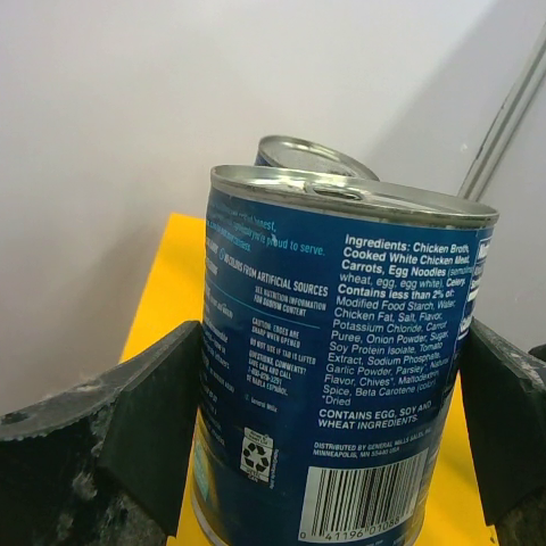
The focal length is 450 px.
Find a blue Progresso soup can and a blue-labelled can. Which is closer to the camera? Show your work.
Blue Progresso soup can: at (341, 284), depth ≈ 9.6 cm
Blue-labelled can: at (286, 152), depth ≈ 29.6 cm
Compare the depths: 9.6 < 29.6
Closer to the camera: blue Progresso soup can
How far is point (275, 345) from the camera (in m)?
0.102
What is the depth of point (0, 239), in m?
0.343
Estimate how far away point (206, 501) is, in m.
0.126
